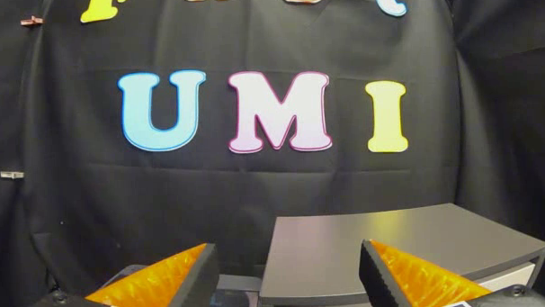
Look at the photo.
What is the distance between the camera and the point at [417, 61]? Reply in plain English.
Roughly 101.9 centimetres from the viewpoint.
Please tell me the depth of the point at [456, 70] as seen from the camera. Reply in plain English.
Approximately 97.5 centimetres.
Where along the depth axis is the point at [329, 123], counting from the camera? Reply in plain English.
Around 103.0 centimetres.
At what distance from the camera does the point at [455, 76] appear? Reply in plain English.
About 97.6 centimetres from the camera.
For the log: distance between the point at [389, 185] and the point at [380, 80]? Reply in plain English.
About 45.4 centimetres.
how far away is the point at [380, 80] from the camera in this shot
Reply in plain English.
Somewhere near 103.4 centimetres.
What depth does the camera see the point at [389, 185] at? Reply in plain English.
About 102.3 centimetres from the camera.
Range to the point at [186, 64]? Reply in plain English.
Maybe 99.3 centimetres.
